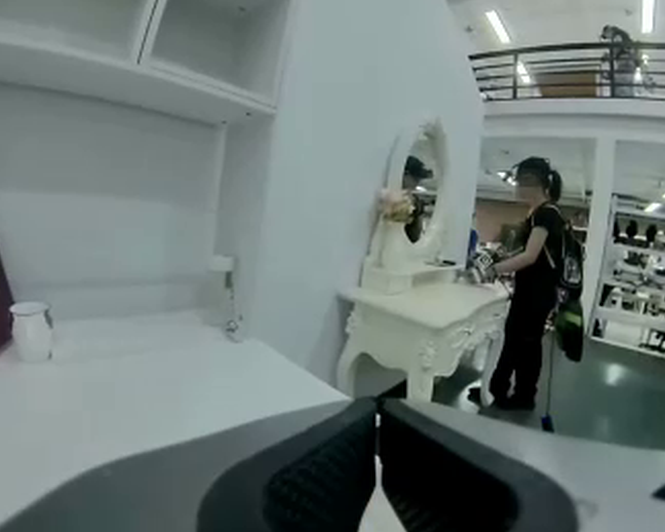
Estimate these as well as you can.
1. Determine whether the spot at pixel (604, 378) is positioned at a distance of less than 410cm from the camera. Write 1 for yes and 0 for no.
1
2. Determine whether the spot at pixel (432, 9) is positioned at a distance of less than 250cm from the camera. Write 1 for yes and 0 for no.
1
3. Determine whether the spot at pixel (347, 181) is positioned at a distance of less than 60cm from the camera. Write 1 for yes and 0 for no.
0
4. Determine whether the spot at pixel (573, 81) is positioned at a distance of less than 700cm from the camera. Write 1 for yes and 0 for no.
1
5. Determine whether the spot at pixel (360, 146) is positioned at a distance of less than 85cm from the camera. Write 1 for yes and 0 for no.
0
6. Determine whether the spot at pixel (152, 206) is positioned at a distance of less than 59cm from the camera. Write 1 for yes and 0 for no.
0
